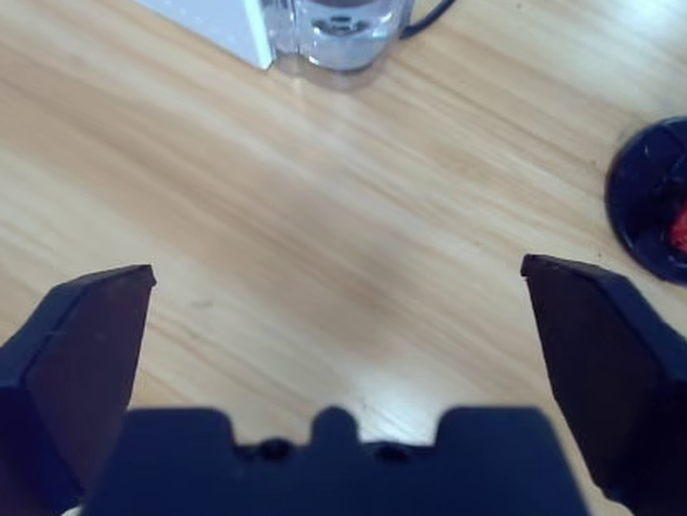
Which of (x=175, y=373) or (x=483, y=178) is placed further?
(x=483, y=178)

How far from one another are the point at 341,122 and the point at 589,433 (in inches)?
10.77

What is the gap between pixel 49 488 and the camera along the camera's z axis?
0.078m

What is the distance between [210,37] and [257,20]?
5.8 cm

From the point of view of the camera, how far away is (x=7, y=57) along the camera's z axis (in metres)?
0.339

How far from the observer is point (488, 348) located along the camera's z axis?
30.5cm

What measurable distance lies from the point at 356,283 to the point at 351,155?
85 millimetres

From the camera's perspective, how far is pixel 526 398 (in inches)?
11.79

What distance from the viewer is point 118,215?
318 millimetres

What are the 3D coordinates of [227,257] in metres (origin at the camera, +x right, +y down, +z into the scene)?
(-0.074, 0.000, 0.314)

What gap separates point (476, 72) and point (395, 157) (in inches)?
3.17

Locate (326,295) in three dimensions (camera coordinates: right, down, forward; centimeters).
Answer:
(-1.0, 2.4, 31.0)

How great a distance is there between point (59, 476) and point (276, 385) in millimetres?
225

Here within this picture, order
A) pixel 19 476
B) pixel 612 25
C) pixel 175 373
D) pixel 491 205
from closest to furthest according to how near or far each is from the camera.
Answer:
pixel 19 476
pixel 175 373
pixel 491 205
pixel 612 25

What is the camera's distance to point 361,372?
0.301 meters

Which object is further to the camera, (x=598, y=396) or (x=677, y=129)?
(x=677, y=129)

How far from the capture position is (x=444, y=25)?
0.346 m

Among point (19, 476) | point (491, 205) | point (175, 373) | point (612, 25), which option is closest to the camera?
point (19, 476)

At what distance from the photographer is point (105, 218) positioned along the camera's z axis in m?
0.318

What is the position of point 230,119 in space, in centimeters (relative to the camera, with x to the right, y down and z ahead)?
(-7.5, -9.1, 33.2)

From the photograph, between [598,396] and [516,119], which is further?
[516,119]

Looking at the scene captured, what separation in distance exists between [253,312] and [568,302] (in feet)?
0.752

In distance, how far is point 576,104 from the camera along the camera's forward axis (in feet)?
1.104
